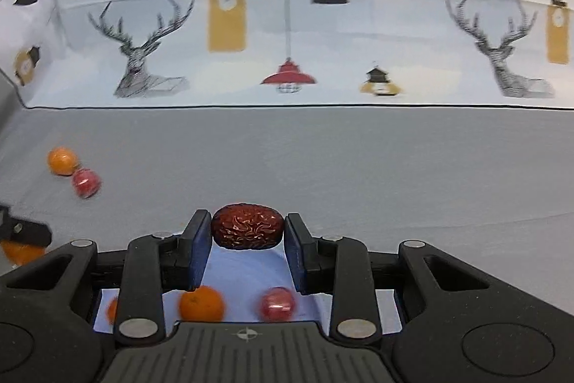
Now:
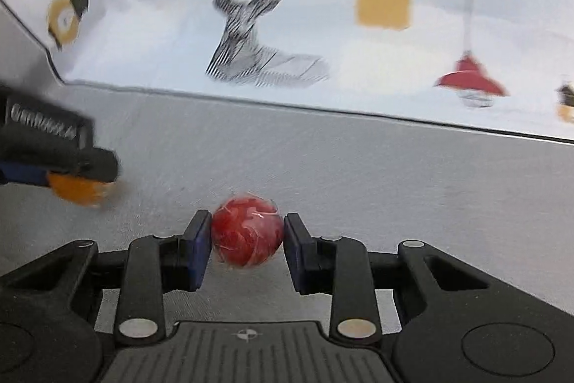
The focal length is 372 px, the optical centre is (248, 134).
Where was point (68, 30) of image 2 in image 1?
[28, 73]
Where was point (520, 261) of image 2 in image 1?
[295, 174]
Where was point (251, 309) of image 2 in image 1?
[126, 205]
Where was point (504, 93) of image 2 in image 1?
[314, 81]
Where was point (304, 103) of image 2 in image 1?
[170, 104]
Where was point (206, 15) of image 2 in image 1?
[115, 56]
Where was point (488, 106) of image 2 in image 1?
[300, 91]
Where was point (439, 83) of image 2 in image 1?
[264, 82]
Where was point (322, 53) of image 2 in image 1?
[186, 74]
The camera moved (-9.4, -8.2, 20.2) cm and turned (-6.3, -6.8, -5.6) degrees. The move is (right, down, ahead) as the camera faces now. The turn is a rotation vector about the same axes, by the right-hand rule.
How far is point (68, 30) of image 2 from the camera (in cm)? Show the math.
In image 1: (28, 73)
Lens distortion: too large to triangulate
Depth ≈ 36.8 cm
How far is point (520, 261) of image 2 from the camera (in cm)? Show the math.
In image 1: (295, 174)
Lens distortion: too large to triangulate
Depth ≈ 19.7 cm
